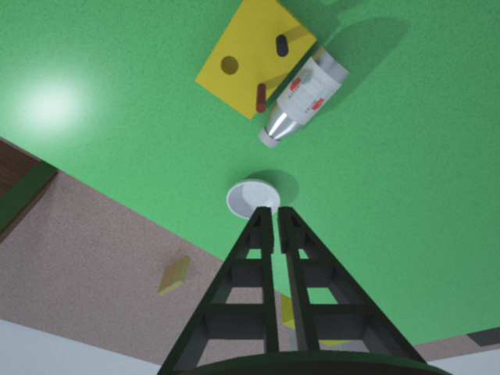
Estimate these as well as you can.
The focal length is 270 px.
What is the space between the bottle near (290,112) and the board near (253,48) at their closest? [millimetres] Approx. 7 mm.
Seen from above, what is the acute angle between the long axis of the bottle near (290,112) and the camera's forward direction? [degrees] Approx. 31 degrees.
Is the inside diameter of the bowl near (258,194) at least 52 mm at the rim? Yep.
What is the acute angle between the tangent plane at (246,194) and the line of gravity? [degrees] Approx. 90 degrees.
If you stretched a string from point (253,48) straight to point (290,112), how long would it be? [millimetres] Approx. 83 mm.
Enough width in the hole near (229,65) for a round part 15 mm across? Yep.
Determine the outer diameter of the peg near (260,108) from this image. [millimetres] Approx. 11 mm.
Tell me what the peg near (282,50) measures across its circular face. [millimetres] Approx. 12 mm.
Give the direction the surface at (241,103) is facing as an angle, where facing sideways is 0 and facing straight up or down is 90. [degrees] Approx. 90 degrees.
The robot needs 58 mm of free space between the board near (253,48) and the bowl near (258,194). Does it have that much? Yep.
